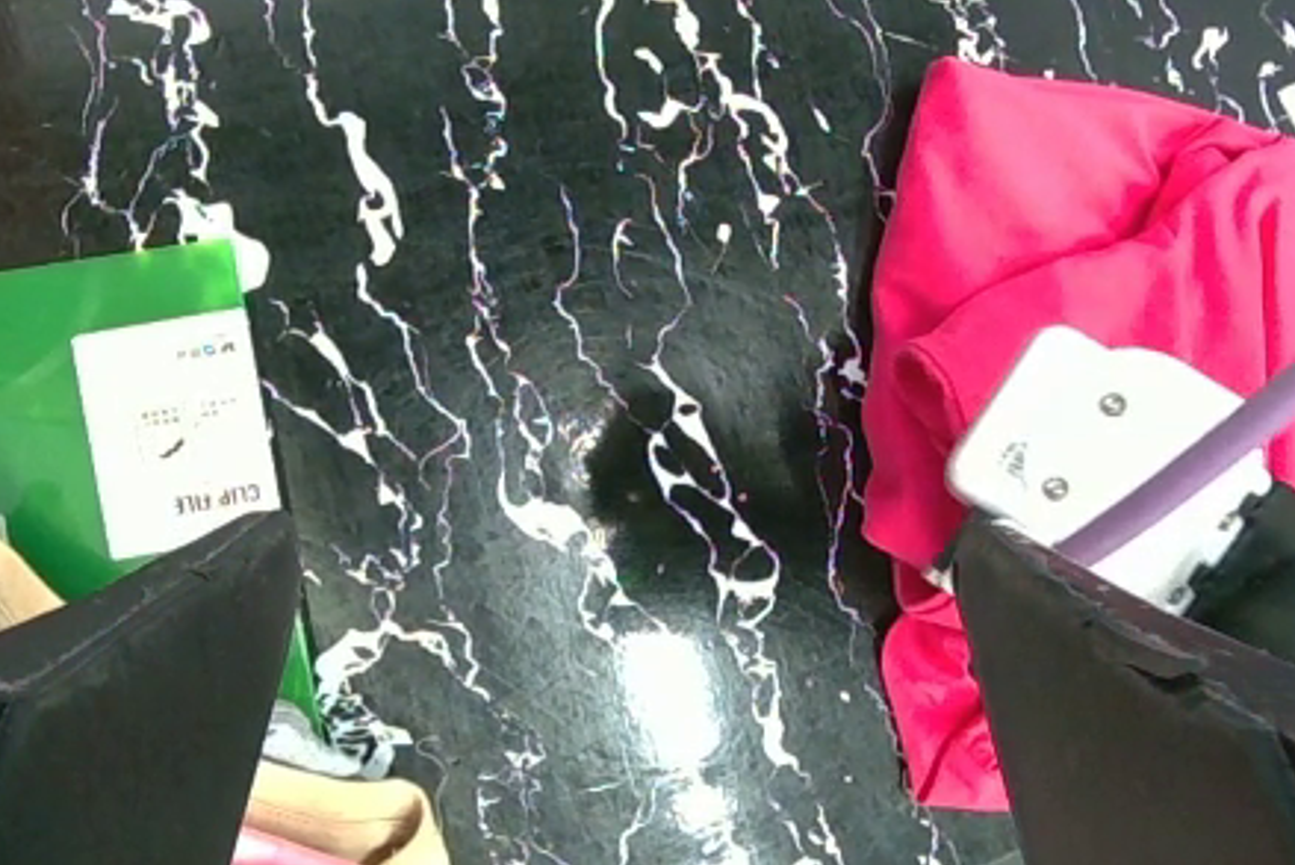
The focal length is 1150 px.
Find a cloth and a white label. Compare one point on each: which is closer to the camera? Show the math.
Cloth: at (1146, 222), depth ≈ 44.0 cm
White label: at (169, 388), depth ≈ 35.6 cm
Comparison: 35.6 < 44.0
Answer: white label
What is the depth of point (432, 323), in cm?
39.1
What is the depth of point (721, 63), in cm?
42.3
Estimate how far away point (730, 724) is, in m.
0.411
